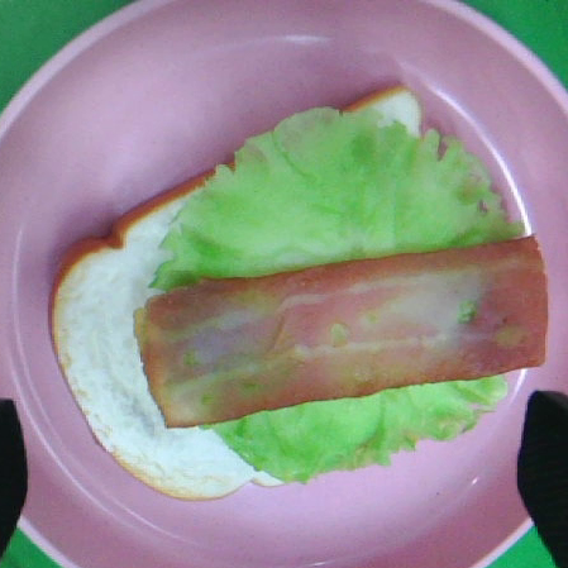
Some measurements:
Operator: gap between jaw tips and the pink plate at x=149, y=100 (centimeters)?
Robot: 11 centimetres
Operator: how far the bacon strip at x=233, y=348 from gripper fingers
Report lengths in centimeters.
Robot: 7 centimetres
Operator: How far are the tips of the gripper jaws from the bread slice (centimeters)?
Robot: 9 centimetres
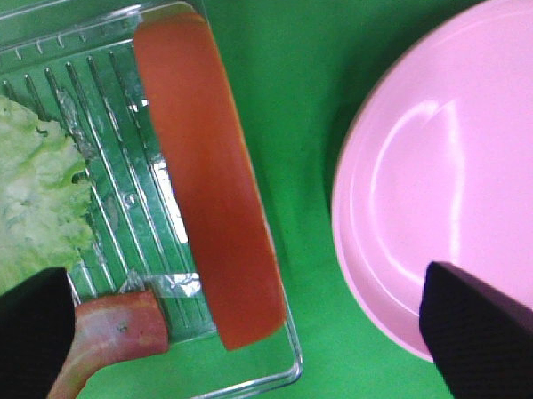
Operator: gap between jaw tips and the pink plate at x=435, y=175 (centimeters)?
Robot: 16 centimetres
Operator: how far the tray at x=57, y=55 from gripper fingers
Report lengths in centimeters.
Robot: 16 centimetres
